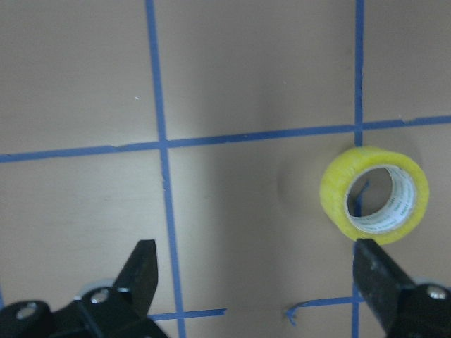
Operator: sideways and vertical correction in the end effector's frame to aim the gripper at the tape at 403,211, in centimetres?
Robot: right 18.6 centimetres, down 5.9 centimetres
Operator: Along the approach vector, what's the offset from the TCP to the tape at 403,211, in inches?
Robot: around 8.8 inches
